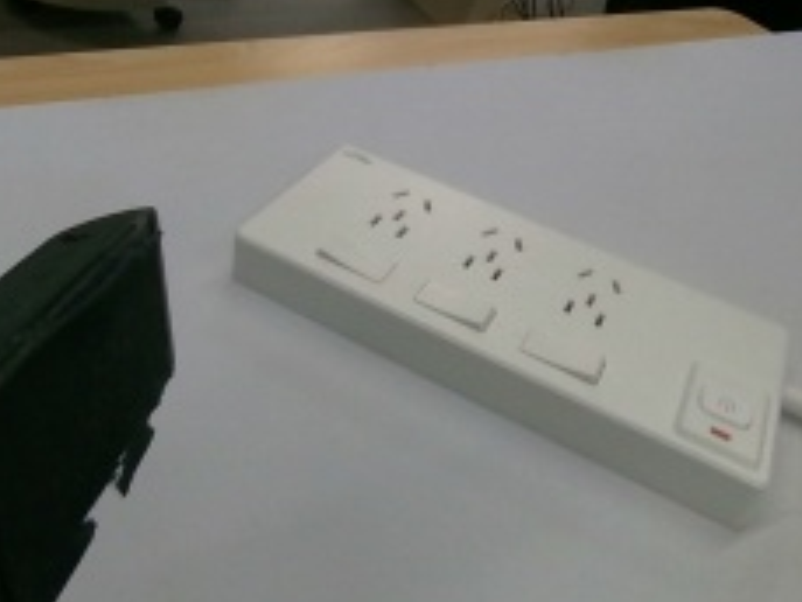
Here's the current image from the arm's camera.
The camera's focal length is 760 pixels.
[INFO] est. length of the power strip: 212 millimetres
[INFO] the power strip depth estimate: 284 millimetres
